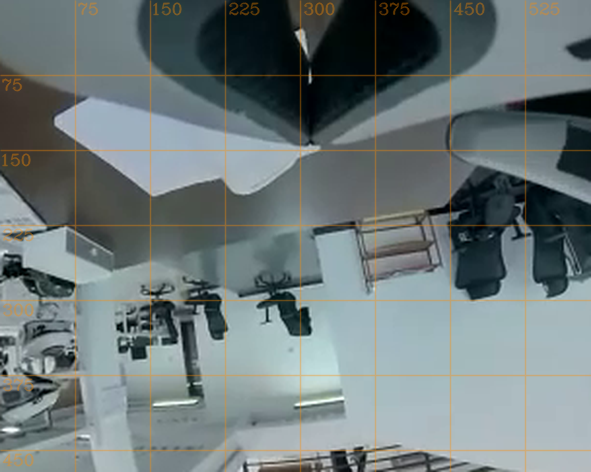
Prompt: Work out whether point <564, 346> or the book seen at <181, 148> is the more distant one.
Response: Probably point <564, 346>.

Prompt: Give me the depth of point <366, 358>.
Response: Maybe 2.5 m.

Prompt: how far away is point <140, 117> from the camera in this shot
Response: 0.4 m.

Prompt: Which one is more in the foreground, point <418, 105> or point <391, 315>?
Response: That's point <418, 105>.

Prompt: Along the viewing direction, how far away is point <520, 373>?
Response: Depth: 2.0 m.

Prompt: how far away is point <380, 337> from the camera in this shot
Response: Maybe 2.5 m.

